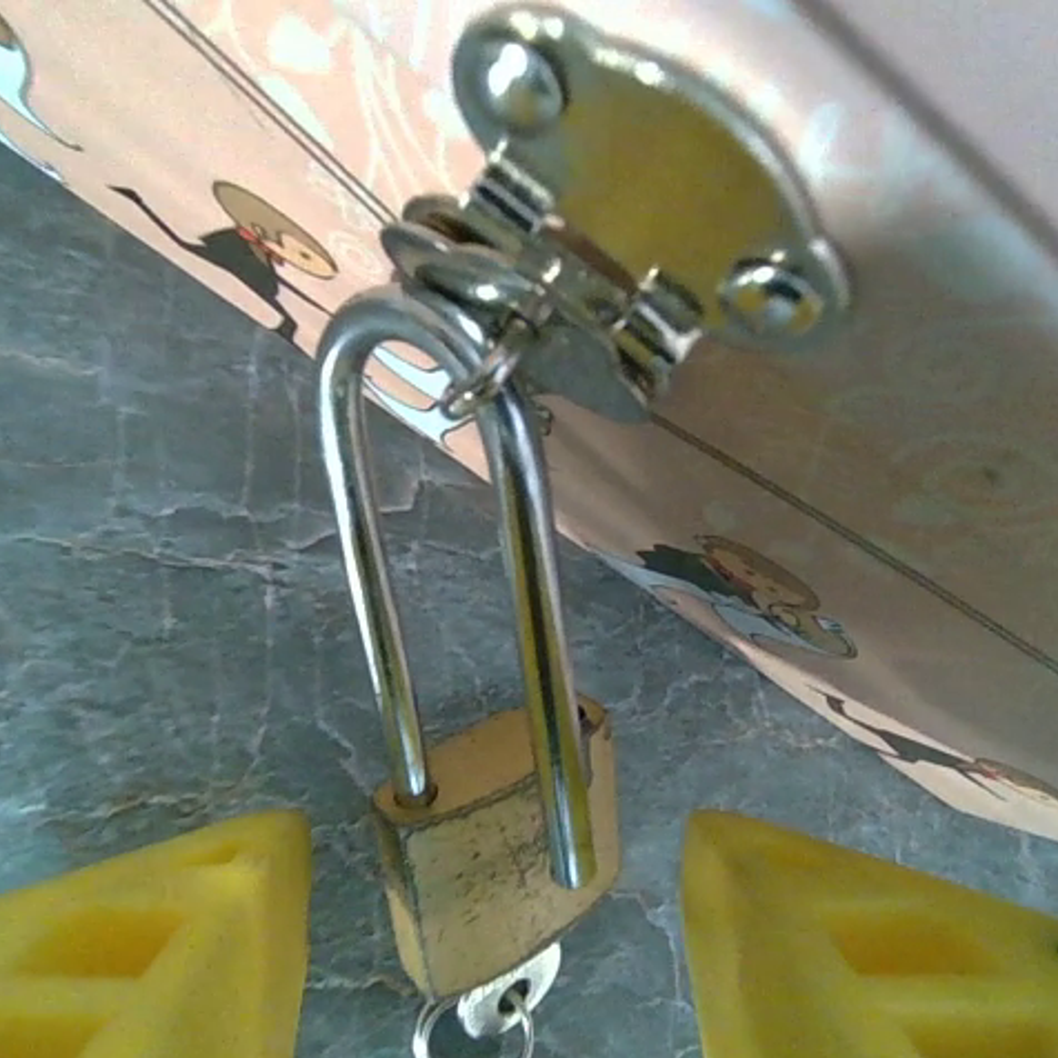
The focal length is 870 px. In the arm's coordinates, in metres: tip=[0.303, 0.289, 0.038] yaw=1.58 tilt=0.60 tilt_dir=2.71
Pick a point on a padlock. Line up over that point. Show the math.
Padlock: pixel (496, 821)
Where the gripper would land: (501, 853)
Error right in the image: about 0.000 m
Error up in the image: about 0.003 m
Image right, in the arm's axes = (cos(yaw), sin(yaw)) = (cos(1.58), sin(1.58)) = (-0.009, 1.000)
Image up, in the arm's axes = (-sin(yaw), cos(yaw)) = (-1.000, -0.009)
Move = error right * image right + error up * image up = 0.000 * (-0.009, 1.000) + 0.003 * (-1.000, -0.009) = (-0.003, 0.000) m
Target = tip + move = (0.303, 0.289) + (-0.003, 0.000) = (0.300, 0.289) m
Length of the move = sqrt((-0.003)^2 + 0.000^2) = 0.003 m
Lined up before the move (within 0.02 m)? 0.003 < 0.02, so yes
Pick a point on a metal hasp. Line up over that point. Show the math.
Metal hasp: pixel (423, 321)
Where the gripper would land: (501, 853)
Error right in the image: about -0.016 m
Error up in the image: about 0.046 m
Image right, in the arm's axes = (cos(yaw), sin(yaw)) = (cos(1.58), sin(1.58)) = (-0.009, 1.000)
Image up, in the arm's axes = (-sin(yaw), cos(yaw)) = (-1.000, -0.009)
Move = error right * image right + error up * image up = -0.016 * (-0.009, 1.000) + 0.046 * (-1.000, -0.009) = (-0.046, -0.016) m
Target = tip + move = (0.303, 0.289) + (-0.046, -0.016) = (0.257, 0.273) m
Length of the move = sqrt((-0.046)^2 + (-0.016)^2) = 0.049 m
Lined up before the move (within 0.02 m)? 0.049 >= 0.02, so no
